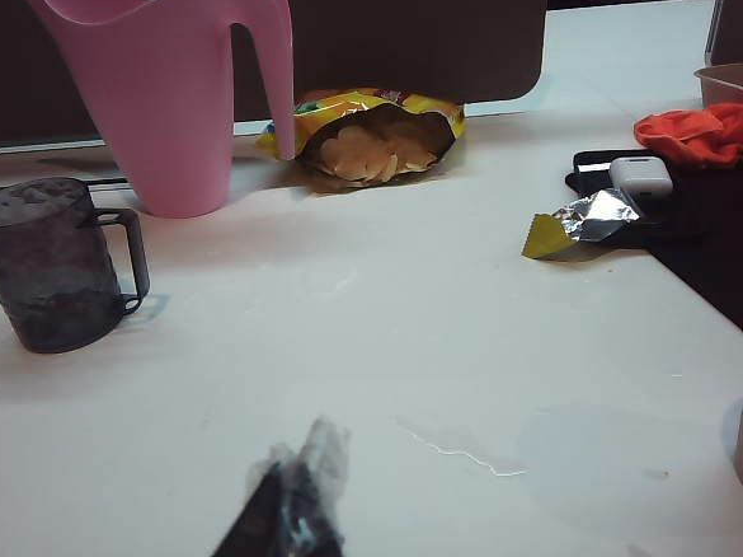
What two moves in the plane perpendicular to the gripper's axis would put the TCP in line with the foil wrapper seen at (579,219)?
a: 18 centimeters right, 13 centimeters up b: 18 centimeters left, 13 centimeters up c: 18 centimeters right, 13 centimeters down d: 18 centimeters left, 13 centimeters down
c
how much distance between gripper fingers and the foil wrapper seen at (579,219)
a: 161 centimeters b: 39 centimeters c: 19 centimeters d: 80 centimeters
b
